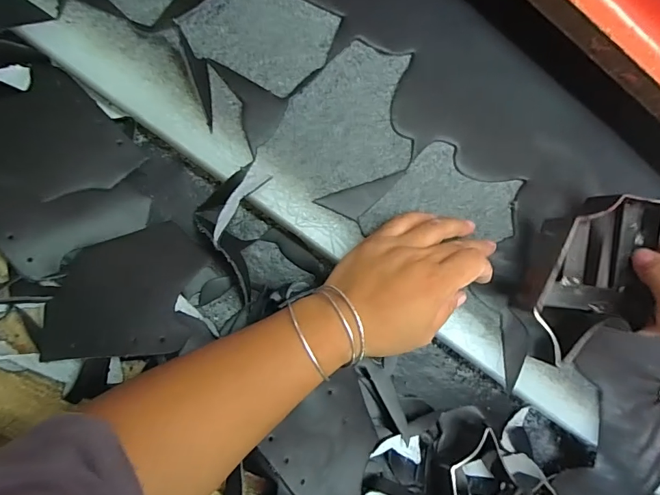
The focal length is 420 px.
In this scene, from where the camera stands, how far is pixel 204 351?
10.79 inches

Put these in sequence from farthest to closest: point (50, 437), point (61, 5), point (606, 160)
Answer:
point (606, 160) > point (61, 5) > point (50, 437)

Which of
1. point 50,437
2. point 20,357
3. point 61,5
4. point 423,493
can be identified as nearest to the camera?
point 50,437

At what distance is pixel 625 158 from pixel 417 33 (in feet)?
0.734

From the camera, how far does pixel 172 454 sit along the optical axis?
23.2 cm

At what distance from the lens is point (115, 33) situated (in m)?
0.311

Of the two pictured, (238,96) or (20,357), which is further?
(238,96)

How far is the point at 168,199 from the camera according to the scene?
1.151 ft

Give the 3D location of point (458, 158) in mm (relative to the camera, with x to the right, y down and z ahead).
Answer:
(109, -76, 374)

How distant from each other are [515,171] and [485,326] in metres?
0.139

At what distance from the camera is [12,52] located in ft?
1.035

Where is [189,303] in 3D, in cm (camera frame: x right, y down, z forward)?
(-11.5, 4.7, 34.0)

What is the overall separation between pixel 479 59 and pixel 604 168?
0.154m

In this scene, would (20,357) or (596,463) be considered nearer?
(20,357)

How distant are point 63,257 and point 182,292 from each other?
0.091 metres

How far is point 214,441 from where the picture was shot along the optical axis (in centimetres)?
24.9

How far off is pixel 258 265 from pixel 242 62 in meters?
0.163

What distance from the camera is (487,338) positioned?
373 millimetres

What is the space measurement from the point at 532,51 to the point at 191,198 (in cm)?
32.2

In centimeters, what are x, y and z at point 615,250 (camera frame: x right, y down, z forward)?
(23.4, 0.4, 36.2)

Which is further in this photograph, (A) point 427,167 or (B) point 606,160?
(B) point 606,160

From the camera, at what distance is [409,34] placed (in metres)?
0.366

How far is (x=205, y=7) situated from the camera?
32.7 centimetres
